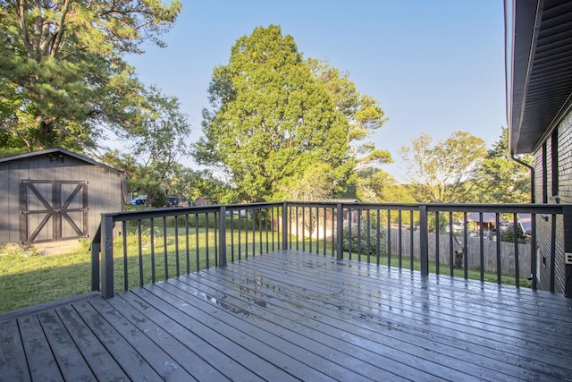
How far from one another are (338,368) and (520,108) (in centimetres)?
397

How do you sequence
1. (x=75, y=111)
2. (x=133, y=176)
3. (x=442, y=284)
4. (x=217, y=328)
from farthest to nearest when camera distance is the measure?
(x=133, y=176) → (x=75, y=111) → (x=442, y=284) → (x=217, y=328)

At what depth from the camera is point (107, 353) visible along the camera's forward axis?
1788 mm

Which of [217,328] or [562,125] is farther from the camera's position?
[562,125]

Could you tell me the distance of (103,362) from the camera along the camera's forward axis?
169cm

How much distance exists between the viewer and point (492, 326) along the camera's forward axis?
2109mm

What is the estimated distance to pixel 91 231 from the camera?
29.2ft

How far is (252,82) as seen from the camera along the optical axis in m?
14.2

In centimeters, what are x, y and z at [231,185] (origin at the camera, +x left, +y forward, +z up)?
(291, 1534, 29)

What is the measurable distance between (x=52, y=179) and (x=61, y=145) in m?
4.02

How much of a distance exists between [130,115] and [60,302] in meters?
9.24

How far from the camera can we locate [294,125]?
46.9 ft

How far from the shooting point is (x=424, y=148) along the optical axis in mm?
18938

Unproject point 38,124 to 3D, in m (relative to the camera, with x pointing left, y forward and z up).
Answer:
(8.93, 10.30, 2.39)

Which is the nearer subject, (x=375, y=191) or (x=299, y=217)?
(x=299, y=217)

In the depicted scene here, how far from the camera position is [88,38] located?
30.7 ft

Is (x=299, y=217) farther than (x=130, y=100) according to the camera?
Yes

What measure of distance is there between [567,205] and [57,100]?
11700 millimetres

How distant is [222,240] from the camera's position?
13.0ft

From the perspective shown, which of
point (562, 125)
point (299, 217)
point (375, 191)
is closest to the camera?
point (562, 125)

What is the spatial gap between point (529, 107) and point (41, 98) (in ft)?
38.2

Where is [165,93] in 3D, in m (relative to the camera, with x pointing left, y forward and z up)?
(6.77, 16.06, 5.49)

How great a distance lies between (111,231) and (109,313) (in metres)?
0.77
